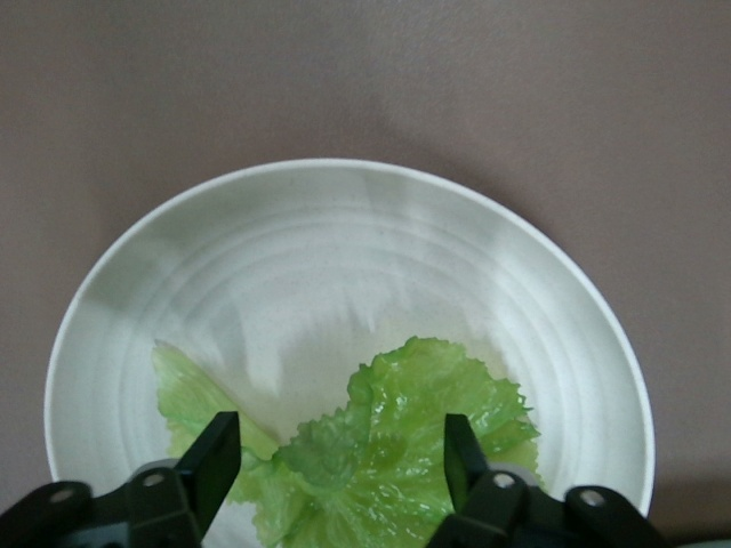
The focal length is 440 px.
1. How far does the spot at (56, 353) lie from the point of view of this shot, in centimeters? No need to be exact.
The spot at (56, 353) appears at a camera distance of 16 centimeters.
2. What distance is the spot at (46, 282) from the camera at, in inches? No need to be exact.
The z-distance from the camera to the spot at (46, 282) is 7 inches.
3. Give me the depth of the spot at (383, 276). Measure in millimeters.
From the viewpoint of this photo, the spot at (383, 276) is 169 millimeters away.
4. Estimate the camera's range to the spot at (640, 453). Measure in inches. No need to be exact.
Relative to the camera, the spot at (640, 453) sits at a depth of 6 inches.
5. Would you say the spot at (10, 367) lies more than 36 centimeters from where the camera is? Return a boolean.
False
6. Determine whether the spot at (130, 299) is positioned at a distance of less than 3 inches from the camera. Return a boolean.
False
